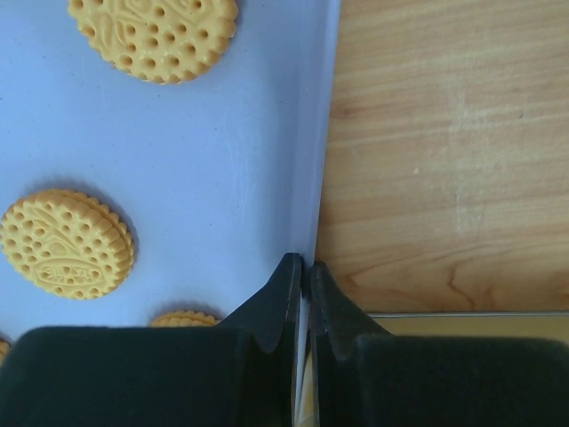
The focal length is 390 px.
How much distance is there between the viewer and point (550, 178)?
0.123 meters

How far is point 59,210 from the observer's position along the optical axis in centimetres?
14.4

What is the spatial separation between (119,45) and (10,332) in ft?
0.517

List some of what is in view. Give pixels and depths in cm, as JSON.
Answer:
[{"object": "tray", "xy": [217, 160], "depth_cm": 13.5}]

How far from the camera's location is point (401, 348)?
3.2 cm

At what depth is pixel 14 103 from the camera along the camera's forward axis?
5.31 inches

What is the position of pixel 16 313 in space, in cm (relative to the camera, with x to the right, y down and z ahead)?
(-12.5, 4.7, 18.6)

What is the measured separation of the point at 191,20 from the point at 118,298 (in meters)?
0.120

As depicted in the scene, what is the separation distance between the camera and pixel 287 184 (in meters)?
0.136

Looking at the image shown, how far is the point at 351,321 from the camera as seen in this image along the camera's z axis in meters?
0.083

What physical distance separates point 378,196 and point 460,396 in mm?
110

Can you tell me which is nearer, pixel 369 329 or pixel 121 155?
pixel 369 329

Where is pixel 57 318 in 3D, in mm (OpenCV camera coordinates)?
(-105, 49, 183)

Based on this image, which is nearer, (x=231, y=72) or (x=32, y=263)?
(x=231, y=72)

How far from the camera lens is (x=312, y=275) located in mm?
121

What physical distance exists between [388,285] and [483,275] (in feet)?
0.120

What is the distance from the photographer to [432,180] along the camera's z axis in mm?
130
